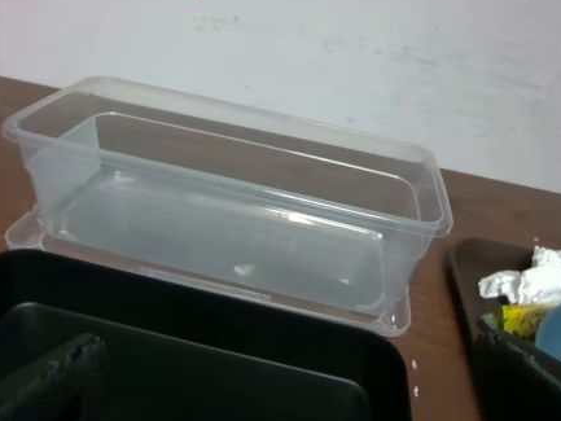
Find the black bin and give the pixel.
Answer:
(196, 347)

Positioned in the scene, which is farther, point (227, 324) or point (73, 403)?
point (227, 324)

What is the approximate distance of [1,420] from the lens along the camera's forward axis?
0.214 feet

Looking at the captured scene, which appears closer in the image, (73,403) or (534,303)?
(73,403)

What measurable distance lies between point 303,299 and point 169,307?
10.9cm

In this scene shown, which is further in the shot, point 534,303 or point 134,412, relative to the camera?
point 534,303

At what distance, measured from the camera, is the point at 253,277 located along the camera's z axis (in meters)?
0.334

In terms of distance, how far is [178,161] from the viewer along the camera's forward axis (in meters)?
0.418

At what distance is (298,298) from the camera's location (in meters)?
0.338

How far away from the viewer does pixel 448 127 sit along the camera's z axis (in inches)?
22.78

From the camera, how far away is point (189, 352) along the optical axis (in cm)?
28.2

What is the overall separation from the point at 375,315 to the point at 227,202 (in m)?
0.148

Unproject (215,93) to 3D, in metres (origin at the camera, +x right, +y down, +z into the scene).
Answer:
(-0.092, -0.166, 0.598)

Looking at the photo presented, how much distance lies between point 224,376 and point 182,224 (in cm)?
11.2

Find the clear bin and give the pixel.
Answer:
(233,218)

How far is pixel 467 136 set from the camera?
0.583m

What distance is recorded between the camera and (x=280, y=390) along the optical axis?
0.269 metres

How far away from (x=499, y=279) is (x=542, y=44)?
330 millimetres

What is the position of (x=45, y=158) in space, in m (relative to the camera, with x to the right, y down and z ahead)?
(-0.171, -0.038, 0.308)
